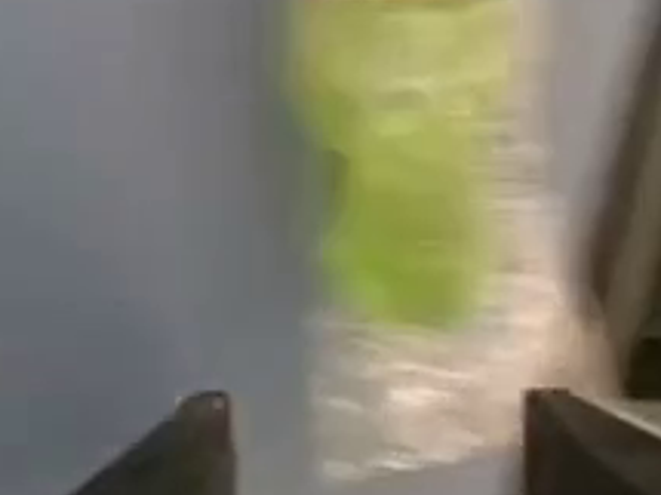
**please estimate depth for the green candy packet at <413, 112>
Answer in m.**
It's 0.107m away.

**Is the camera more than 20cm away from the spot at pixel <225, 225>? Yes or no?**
No

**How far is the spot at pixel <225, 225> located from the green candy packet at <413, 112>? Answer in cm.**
roughly 2.3cm

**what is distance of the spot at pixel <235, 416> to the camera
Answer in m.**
Depth: 0.114m.

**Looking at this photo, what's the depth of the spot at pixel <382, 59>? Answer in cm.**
10.5cm from the camera.

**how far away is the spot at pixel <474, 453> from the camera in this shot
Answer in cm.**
Close to 12.9cm.

